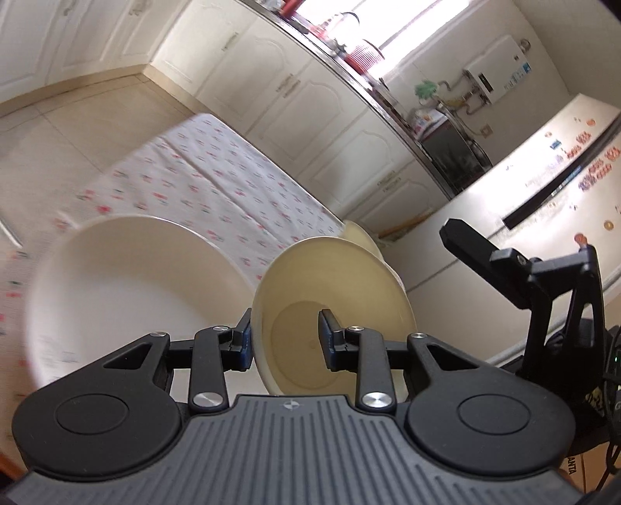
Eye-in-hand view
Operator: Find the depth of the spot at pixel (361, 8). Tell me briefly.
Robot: The z-distance from the camera to the spot at pixel (361, 8) is 139 centimeters.
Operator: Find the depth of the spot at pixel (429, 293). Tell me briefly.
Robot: The z-distance from the camera to the spot at pixel (429, 293) is 94 centimeters.
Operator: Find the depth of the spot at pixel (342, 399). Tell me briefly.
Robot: The z-distance from the camera to the spot at pixel (342, 399) is 6 centimeters.
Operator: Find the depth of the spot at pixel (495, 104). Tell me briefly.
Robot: The z-distance from the camera to the spot at pixel (495, 104) is 144 centimeters.
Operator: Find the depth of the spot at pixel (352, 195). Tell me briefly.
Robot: The z-distance from the camera to the spot at pixel (352, 195) is 157 centimeters.
